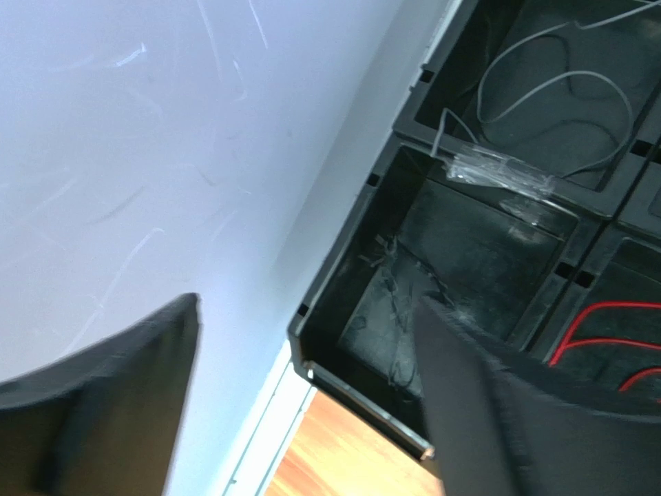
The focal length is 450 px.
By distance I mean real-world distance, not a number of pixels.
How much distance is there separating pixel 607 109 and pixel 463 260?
0.434ft

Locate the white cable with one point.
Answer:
[584, 73]

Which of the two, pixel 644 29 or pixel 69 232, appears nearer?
pixel 69 232

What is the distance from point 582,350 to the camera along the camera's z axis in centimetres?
28.4

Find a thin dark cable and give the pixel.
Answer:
(392, 284)

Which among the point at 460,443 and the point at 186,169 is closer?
the point at 460,443

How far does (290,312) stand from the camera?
378 mm

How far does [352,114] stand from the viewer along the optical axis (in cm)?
33.5

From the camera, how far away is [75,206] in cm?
17.8

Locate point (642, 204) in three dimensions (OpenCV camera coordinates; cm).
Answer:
(14.2, -2.0, 20.9)

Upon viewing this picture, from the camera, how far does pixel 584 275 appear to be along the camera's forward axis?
0.721 feet

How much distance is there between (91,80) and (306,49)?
133 mm

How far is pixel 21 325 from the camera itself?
180 mm

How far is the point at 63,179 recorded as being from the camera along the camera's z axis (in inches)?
6.68

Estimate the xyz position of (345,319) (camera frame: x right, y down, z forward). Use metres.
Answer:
(0.011, 0.054, 0.336)

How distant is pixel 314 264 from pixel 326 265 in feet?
0.345

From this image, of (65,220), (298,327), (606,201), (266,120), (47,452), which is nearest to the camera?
(47,452)

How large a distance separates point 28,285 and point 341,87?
22.4 centimetres

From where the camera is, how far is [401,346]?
32.8 centimetres
